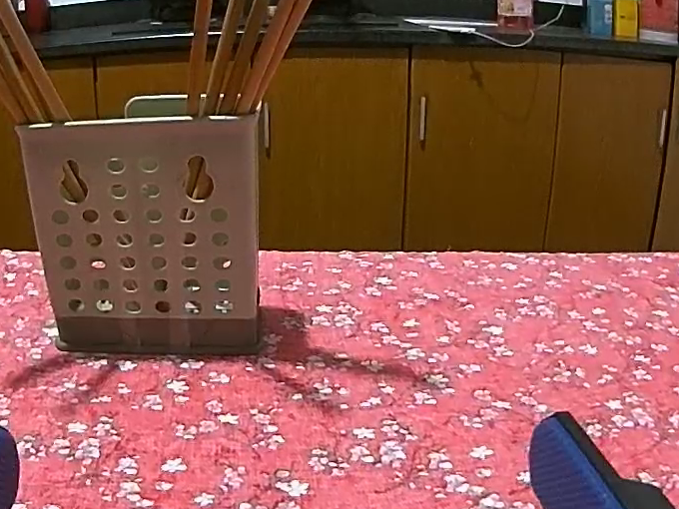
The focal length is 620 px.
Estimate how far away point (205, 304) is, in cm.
35.3
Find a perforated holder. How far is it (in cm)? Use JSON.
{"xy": [152, 249], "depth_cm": 33.8}
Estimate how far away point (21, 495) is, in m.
0.246
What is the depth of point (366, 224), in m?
1.555
